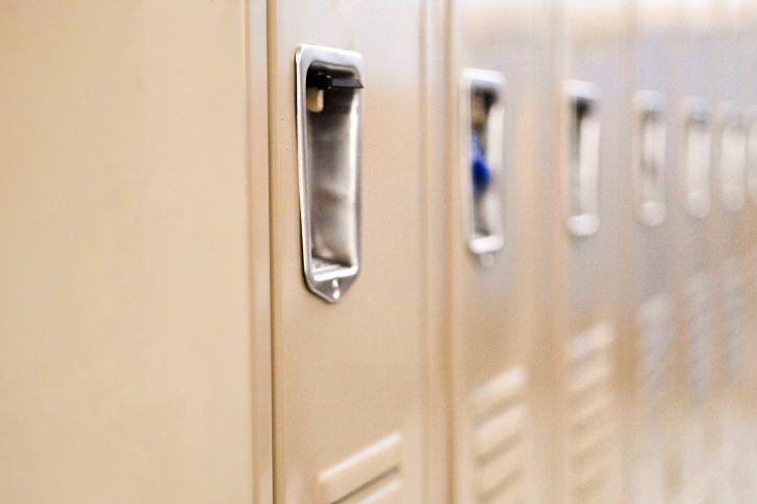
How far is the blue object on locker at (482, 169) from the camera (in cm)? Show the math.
Edge pixels: (476, 133), (482, 194)
Real size ~ 8.8 cm
Size in the image = sqrt((482 - 476)**2 + (194 - 133)**2) = 61 px
Focal length ~ 1080 px
Distance = focal length * real size / size in the image = 1080 * 8.8 / 61 = 155.8 cm
